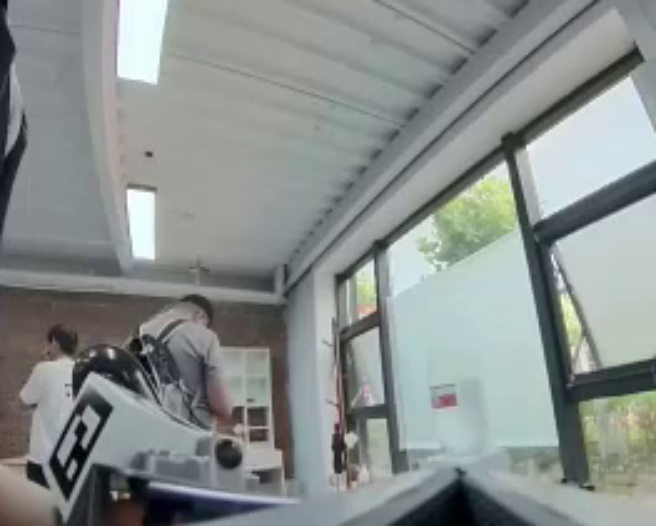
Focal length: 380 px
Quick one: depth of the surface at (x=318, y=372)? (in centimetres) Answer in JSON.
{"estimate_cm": 394}

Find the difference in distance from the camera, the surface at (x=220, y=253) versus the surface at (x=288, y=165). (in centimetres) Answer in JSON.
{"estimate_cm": 138}

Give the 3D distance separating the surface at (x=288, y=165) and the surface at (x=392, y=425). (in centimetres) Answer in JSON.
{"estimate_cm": 225}

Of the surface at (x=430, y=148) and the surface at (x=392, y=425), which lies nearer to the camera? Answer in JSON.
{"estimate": "surface at (x=430, y=148)"}

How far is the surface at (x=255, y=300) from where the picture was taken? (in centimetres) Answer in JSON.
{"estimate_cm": 479}

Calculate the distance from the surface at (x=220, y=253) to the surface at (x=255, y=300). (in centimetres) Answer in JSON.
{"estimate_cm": 74}

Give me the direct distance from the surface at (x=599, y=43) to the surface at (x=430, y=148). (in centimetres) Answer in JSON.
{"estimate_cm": 124}

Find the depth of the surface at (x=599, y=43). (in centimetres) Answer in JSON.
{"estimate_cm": 138}

